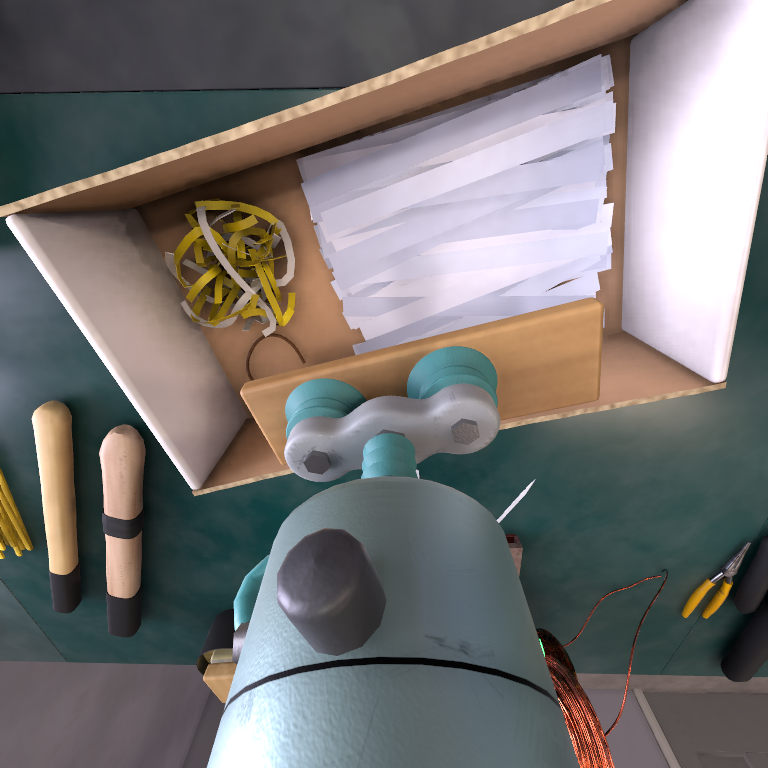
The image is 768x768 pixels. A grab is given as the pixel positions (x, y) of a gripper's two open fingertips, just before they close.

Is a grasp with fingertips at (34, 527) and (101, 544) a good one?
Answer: Yes

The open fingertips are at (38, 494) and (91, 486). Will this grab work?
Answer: Yes

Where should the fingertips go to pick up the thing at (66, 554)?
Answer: [[32, 516], [102, 536]]

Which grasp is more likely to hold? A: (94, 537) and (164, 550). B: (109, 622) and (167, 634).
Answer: A

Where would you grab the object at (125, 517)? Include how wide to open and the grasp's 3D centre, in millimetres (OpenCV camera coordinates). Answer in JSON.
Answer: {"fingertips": [[103, 535], [155, 547]], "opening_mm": 46, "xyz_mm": [-231, 143, 325]}

